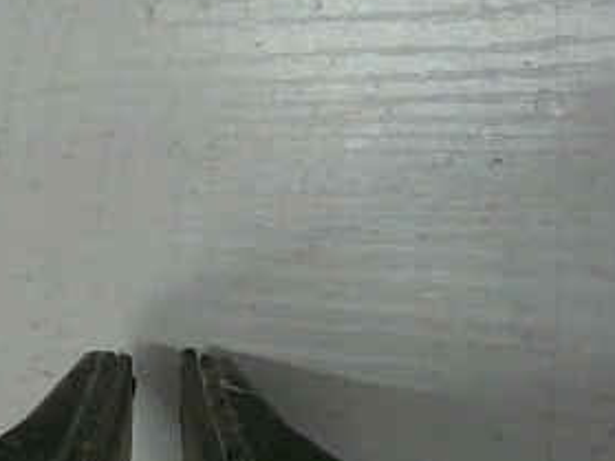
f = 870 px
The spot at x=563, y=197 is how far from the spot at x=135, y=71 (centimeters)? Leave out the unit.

7.2

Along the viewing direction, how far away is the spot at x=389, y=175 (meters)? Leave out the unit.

0.139

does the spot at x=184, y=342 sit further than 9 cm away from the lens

Yes.

